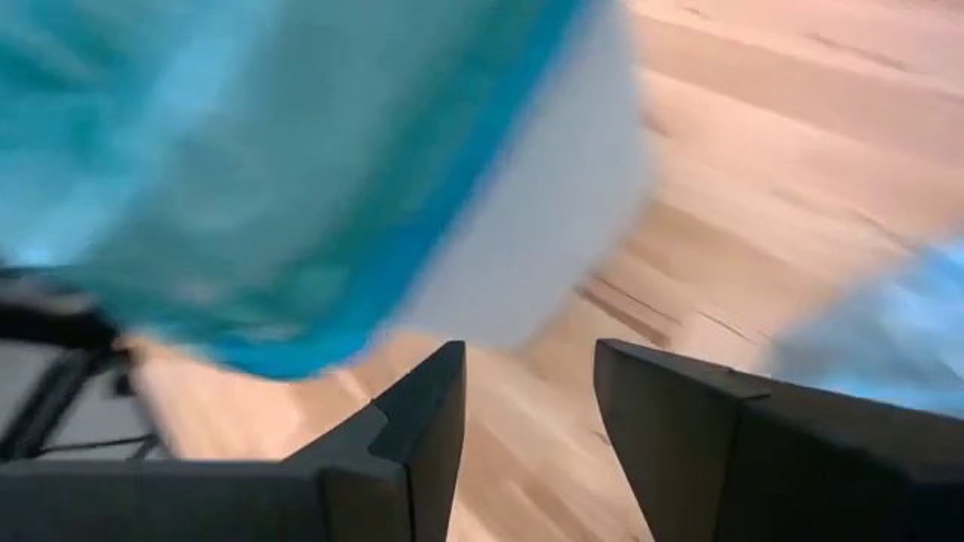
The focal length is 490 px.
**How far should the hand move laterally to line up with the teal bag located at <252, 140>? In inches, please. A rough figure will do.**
3 inches to the left

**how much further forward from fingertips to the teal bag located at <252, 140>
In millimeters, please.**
~38 millimeters

